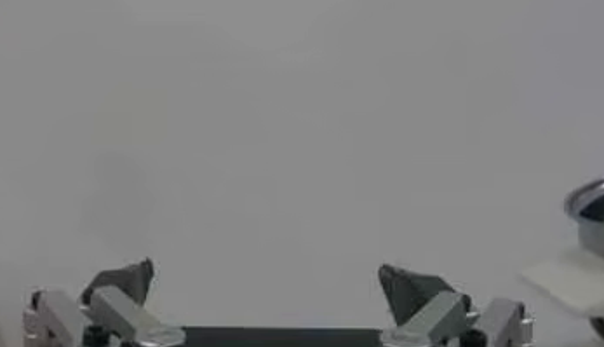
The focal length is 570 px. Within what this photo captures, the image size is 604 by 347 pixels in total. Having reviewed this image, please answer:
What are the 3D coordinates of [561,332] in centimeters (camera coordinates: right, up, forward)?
(29.0, -17.7, 68.8)

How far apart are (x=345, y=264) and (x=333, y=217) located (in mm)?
57

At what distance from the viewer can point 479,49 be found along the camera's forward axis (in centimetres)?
65.9

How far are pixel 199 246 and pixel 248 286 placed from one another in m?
0.075

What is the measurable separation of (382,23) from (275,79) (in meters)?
0.136

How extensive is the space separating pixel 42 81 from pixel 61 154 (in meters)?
0.091

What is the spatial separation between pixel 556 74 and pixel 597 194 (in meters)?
0.257

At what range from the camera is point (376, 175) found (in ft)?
2.209

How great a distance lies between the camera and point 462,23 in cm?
65.6

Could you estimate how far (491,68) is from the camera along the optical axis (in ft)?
2.169

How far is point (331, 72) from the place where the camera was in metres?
0.660

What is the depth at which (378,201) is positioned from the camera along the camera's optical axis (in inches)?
26.65

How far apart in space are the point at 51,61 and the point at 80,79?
0.042 meters

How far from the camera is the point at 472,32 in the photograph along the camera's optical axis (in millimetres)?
657

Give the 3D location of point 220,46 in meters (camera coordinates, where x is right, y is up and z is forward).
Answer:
(-0.096, 0.148, 0.655)

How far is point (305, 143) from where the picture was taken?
0.668 metres

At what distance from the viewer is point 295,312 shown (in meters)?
0.690

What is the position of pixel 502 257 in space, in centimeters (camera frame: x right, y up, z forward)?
(22.7, -9.4, 68.6)
